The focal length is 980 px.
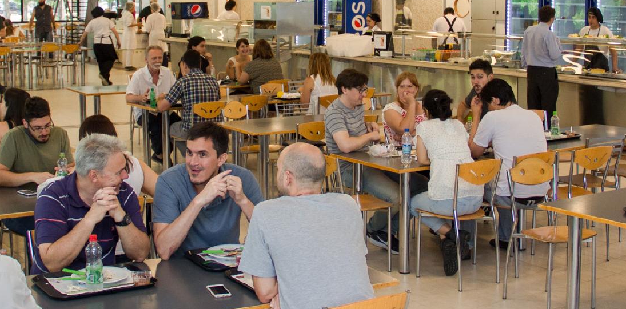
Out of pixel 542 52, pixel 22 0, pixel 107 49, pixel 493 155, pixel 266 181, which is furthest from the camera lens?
pixel 22 0

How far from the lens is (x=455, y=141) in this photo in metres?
5.59

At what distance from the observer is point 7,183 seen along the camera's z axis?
4.87 metres

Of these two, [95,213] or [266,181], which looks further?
[266,181]

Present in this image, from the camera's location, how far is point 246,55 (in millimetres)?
10784

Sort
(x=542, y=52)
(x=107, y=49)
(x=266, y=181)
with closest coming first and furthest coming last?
(x=266, y=181) → (x=542, y=52) → (x=107, y=49)

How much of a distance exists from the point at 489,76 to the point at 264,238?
14.6 feet

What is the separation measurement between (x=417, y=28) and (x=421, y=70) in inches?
164

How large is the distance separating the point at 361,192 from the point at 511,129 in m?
1.03

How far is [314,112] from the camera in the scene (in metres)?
8.40

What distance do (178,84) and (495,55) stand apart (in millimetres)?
4177

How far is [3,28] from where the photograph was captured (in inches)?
584

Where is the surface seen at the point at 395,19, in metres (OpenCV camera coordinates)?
(1.29, -2.13, 15.49)

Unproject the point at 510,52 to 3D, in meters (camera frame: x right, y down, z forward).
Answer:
(2.13, -1.10, 10.71)

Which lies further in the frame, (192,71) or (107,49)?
(107,49)

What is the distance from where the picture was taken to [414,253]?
20.1ft

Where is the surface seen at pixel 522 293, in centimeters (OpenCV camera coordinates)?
(114, 76, 537)

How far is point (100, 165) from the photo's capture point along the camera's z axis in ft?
11.5

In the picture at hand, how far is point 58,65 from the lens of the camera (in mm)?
16029

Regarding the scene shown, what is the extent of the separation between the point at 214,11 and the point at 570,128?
13.9 meters

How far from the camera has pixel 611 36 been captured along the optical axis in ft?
34.9

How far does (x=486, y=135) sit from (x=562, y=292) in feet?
3.49

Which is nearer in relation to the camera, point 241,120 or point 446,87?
point 241,120
